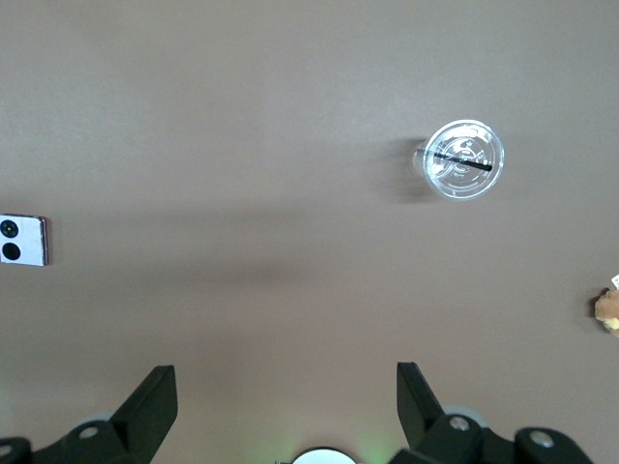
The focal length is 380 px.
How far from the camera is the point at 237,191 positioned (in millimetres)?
615

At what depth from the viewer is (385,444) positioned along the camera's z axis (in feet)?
2.295

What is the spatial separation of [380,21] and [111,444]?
0.609 meters

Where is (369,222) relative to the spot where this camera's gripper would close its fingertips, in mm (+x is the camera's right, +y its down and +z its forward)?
(106, -77, 453)

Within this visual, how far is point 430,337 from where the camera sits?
652mm

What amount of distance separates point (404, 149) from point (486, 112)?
5.29 inches

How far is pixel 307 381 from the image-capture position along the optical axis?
2.230ft

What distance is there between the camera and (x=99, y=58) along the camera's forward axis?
58.2 cm

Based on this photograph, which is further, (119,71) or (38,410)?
(38,410)

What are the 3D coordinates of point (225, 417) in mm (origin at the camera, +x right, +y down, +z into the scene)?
(-162, 347, 702)

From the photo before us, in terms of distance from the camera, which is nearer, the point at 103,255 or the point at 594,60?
the point at 594,60

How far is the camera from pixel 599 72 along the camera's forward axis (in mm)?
554

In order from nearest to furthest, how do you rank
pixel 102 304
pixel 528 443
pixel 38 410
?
pixel 528 443
pixel 102 304
pixel 38 410

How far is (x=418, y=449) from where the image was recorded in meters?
0.092

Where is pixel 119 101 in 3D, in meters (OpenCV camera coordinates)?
(-0.307, -0.210, 0.593)

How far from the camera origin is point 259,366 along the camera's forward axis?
0.678 m

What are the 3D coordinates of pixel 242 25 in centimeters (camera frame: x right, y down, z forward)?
(-10.6, -31.6, 56.5)

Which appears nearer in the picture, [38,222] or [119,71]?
[119,71]

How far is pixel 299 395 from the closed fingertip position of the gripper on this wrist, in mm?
575

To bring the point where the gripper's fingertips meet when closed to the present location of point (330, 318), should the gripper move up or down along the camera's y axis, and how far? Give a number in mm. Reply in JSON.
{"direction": "down", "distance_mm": 88}

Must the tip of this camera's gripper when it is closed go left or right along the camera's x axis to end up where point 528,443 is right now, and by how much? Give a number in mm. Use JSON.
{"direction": "right", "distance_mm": 66}

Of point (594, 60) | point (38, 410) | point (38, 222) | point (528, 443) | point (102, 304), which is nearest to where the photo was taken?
point (528, 443)

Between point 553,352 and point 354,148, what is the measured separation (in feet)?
1.630

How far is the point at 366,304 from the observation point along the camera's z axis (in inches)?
25.40

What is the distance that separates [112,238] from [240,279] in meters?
0.231

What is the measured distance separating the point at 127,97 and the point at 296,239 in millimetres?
353

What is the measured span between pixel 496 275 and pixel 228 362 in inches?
19.41
